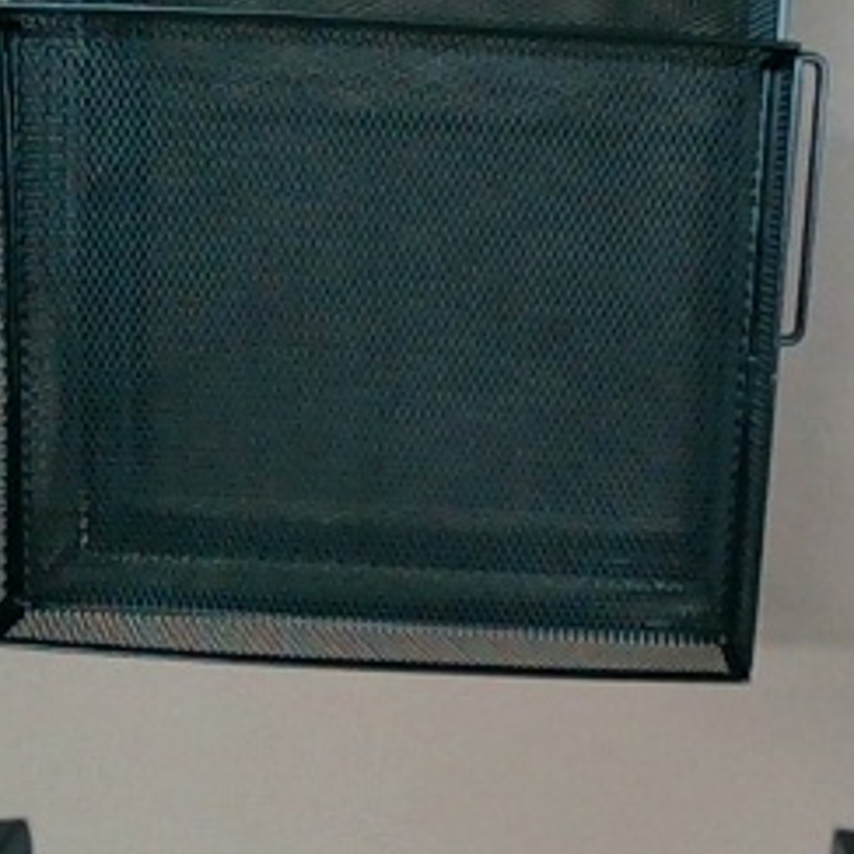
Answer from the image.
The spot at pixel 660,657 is 14.3 cm above the table.
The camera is 55.9 cm above the table.
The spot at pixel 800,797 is 0.0 cm above the table.
